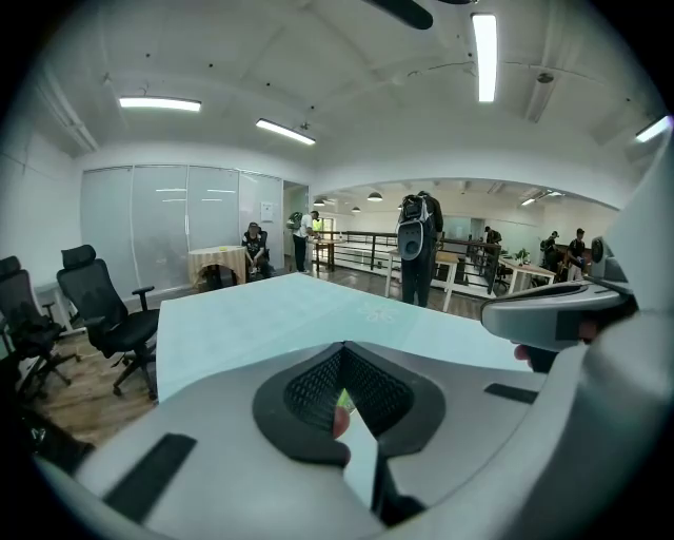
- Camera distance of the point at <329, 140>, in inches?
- Maybe 139.3 inches.
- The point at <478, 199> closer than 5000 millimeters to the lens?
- yes
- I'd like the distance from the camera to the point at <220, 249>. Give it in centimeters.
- It's roughly 221.1 centimeters from the lens.
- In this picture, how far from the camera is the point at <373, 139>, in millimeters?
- About 2921 millimeters from the camera.
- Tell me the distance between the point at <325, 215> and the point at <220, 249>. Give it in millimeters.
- Estimated: 3851 millimeters.
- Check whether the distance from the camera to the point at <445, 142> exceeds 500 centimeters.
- no
